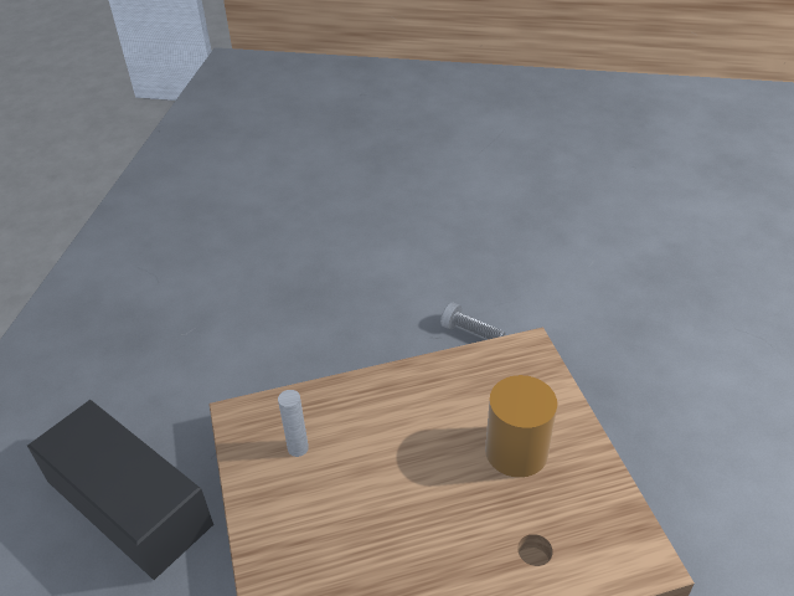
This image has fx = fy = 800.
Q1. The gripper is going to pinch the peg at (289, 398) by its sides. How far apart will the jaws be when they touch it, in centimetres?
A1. 1 cm

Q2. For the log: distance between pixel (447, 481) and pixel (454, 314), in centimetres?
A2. 12 cm

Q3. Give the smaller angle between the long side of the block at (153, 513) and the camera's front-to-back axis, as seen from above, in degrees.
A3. 50 degrees

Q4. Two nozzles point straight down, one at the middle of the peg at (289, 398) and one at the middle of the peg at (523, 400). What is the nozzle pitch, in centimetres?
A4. 10 cm

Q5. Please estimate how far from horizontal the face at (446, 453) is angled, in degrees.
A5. 0 degrees

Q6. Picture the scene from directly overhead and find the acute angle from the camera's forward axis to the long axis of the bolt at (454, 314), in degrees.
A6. 55 degrees

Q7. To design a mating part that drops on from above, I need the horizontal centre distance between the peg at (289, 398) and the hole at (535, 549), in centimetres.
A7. 12 cm

